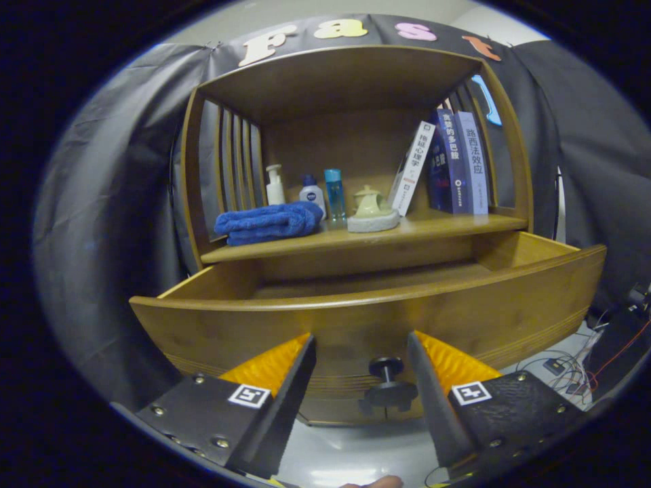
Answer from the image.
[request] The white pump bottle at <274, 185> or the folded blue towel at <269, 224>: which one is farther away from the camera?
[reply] the white pump bottle
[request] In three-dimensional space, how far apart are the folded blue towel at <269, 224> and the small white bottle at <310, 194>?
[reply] approx. 24.6 centimeters
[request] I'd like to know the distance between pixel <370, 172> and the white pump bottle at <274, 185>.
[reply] approx. 27.6 centimeters
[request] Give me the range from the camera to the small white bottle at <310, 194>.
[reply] approx. 56.6 centimeters
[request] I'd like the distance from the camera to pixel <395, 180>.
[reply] approx. 57.8 centimeters
